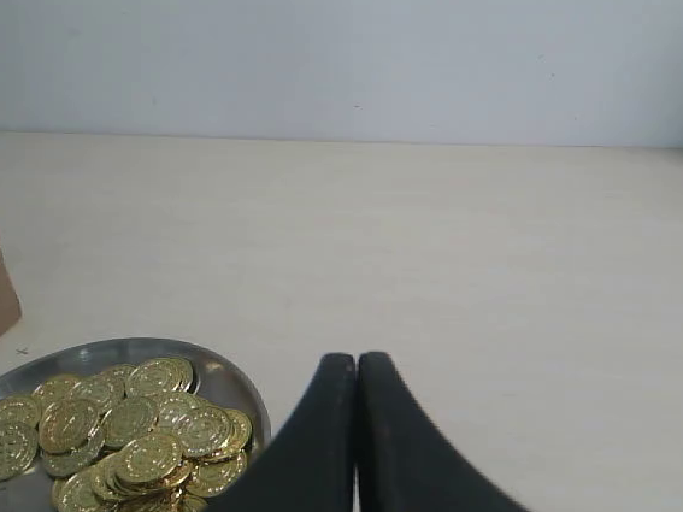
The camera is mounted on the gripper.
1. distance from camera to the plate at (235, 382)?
0.363 metres.
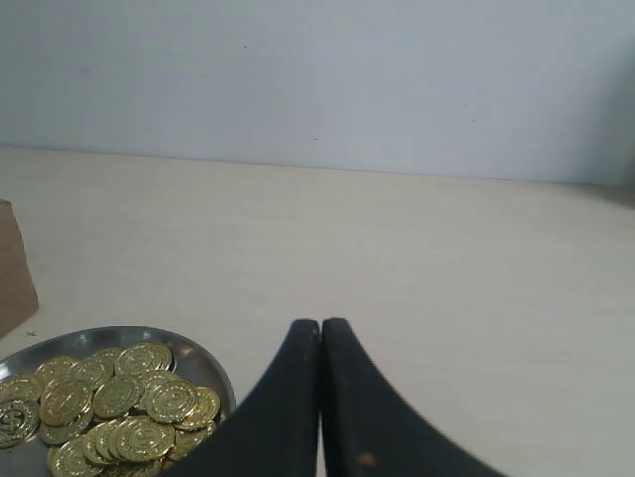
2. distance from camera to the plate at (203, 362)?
0.360 metres.
